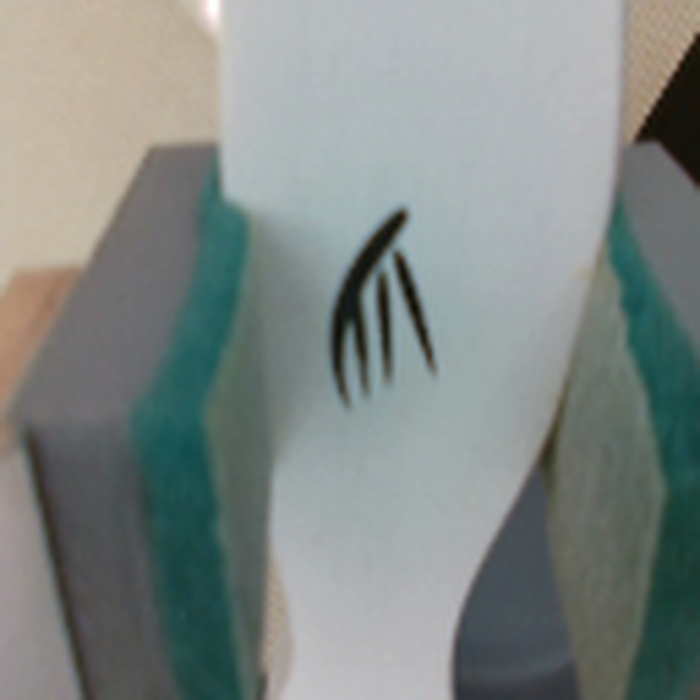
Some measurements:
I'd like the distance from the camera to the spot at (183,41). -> About 15.4 cm from the camera.
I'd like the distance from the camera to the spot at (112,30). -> About 15.4 cm from the camera.
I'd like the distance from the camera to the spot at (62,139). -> About 16.1 cm from the camera.
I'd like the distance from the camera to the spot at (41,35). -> About 15.4 cm from the camera.
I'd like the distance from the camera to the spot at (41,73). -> About 15.7 cm from the camera.
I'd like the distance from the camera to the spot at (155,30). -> About 15.3 cm from the camera.
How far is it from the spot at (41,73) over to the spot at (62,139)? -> About 1.2 cm.
